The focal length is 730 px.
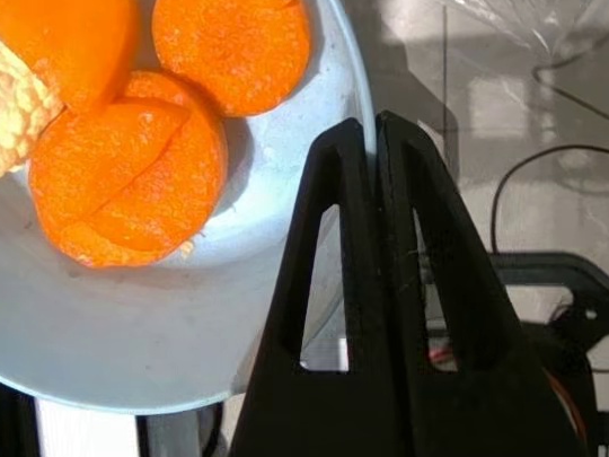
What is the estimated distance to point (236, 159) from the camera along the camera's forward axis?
16.9 centimetres

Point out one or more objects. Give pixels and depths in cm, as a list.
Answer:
- scraps (116, 99): 15.2 cm
- dish (38, 99): 15.2 cm

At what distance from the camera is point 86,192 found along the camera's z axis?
0.154 metres

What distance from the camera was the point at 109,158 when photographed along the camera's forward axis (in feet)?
0.495

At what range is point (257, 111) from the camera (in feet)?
0.500

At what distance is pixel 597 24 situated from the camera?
3.140 ft

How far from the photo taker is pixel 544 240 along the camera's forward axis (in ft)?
3.556

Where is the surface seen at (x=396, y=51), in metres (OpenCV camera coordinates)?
(0.133, -0.254, 1.023)

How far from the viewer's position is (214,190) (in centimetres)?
15.5

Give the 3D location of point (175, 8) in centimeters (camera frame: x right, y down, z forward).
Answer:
(-2.6, -4.5, 14.5)

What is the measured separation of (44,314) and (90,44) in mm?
61

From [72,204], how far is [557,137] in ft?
3.184

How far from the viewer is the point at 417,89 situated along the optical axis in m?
1.037

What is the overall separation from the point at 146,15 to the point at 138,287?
0.205 ft

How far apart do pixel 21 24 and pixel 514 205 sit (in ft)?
3.297
